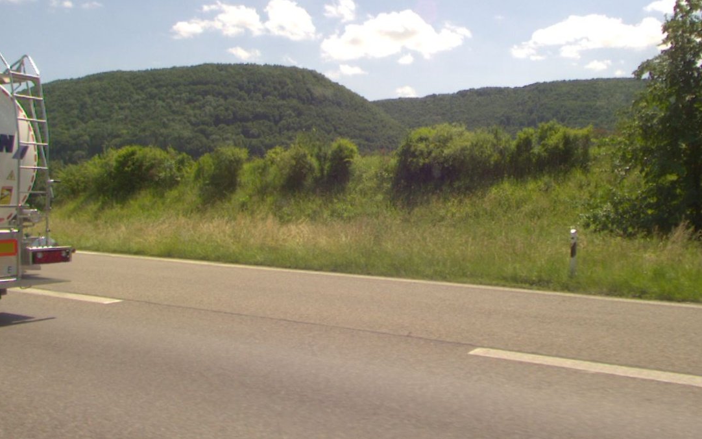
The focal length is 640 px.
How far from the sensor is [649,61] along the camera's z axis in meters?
17.6

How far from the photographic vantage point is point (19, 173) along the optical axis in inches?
321

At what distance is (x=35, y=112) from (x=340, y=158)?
2680 cm

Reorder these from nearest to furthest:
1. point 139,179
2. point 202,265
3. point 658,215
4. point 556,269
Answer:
point 556,269 → point 202,265 → point 658,215 → point 139,179

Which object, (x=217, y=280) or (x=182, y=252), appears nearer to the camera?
(x=217, y=280)

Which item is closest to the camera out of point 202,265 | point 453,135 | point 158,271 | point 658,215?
point 158,271

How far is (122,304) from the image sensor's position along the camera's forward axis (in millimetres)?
9436

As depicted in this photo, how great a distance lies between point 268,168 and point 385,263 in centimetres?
2503

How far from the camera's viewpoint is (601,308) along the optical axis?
9395 millimetres

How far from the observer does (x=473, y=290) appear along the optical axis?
1128cm

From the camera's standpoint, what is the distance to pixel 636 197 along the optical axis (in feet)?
70.9

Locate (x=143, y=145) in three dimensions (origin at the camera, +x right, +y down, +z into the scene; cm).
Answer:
(-1527, -533, 4771)

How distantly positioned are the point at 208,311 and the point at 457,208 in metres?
21.2

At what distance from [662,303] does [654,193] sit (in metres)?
12.4

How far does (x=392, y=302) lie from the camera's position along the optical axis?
9.71 metres

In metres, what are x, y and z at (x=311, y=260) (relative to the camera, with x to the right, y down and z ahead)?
(-0.92, 0.91, 15.12)

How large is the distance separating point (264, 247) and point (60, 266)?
8.44 meters

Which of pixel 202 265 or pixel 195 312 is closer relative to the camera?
pixel 195 312

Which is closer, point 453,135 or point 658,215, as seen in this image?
point 658,215

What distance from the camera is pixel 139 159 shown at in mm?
44850

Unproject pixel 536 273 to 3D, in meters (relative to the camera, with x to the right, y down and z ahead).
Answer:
(3.56, 0.98, 12.12)

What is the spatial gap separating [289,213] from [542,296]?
2468cm

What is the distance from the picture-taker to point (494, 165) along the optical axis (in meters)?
30.5
